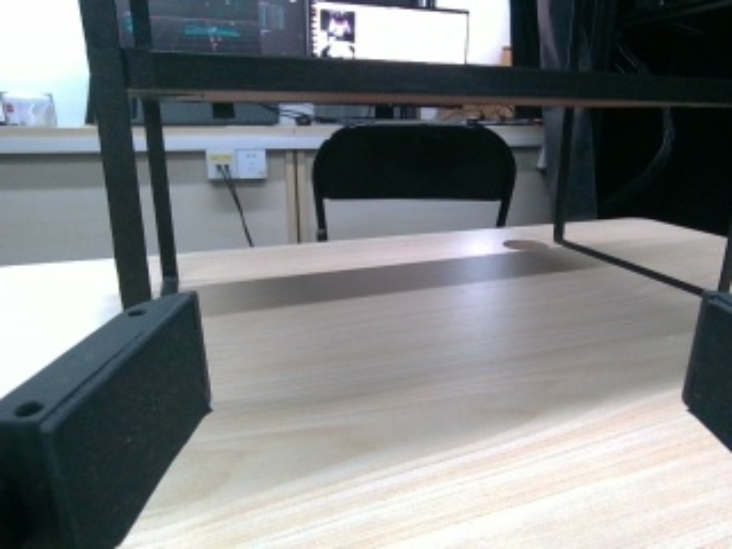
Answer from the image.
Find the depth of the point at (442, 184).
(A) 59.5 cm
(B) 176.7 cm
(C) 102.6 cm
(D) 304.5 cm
(C)
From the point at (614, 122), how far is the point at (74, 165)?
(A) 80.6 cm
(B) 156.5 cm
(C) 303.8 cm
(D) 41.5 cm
(B)
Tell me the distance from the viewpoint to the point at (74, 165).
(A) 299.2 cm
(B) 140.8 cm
(B)
